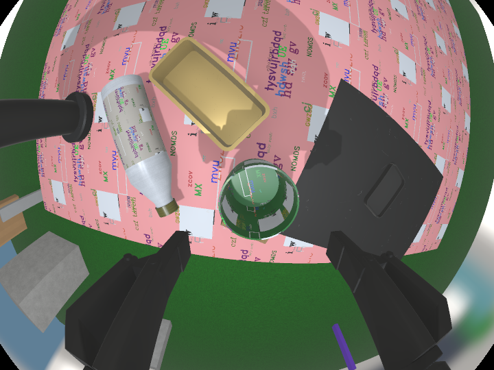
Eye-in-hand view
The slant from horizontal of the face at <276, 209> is 85°.
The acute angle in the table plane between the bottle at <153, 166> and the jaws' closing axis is 69°.
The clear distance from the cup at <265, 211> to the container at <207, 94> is 1.8 centimetres.
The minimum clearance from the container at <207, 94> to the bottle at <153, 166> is 1.6 centimetres.
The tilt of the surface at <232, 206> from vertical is 5°.
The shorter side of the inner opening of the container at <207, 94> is 6.3 centimetres.
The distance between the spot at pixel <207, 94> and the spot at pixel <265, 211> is 17.3 centimetres.
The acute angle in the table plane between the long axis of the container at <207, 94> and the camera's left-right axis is 46°.
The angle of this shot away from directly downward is 16°.
